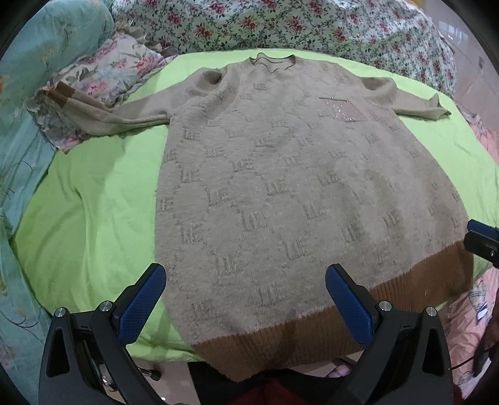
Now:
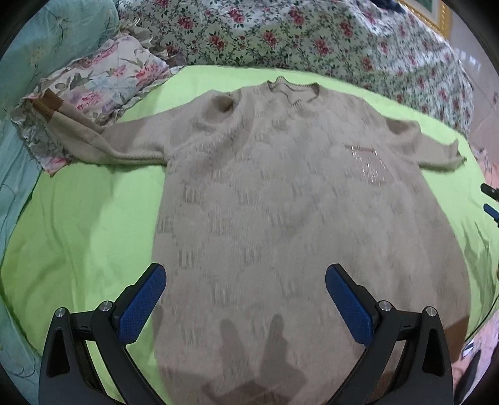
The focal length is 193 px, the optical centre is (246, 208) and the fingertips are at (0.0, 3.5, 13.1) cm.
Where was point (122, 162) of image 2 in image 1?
[132, 127]
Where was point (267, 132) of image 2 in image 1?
[250, 92]
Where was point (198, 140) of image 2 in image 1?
[194, 101]
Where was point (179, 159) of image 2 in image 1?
[180, 114]
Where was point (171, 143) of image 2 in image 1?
[172, 106]
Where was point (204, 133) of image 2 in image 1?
[198, 97]
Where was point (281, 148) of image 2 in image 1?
[262, 102]
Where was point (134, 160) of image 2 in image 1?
[142, 123]
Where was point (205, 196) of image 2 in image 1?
[201, 136]
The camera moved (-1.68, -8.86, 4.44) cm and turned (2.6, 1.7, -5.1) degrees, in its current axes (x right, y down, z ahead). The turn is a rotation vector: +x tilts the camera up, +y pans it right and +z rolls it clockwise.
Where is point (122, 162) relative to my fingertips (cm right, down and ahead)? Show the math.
Same point in image 1: (132, 127)
Lens distortion: too large to triangulate
Depth by eye ≈ 25.0 cm
Right of the camera ≈ -19.5 cm
Down from the camera ≈ -7.2 cm
Offset = (right, down, depth) − fingertips = (-19.5, -7.2, 25.0) − (0.0, 3.5, 13.1) = (-19.5, -10.7, 11.9) cm
Between the fingers? no
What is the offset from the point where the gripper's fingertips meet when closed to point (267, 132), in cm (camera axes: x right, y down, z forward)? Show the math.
Same point in image 1: (250, 92)
Lens distortion: too large to triangulate
Depth by eye ≈ 30.2 cm
Right of the camera ≈ 3.4 cm
Down from the camera ≈ -12.7 cm
Offset = (right, down, depth) − fingertips = (3.4, -12.7, 30.2) − (0.0, 3.5, 13.1) = (3.4, -16.2, 17.1) cm
Between the fingers? no
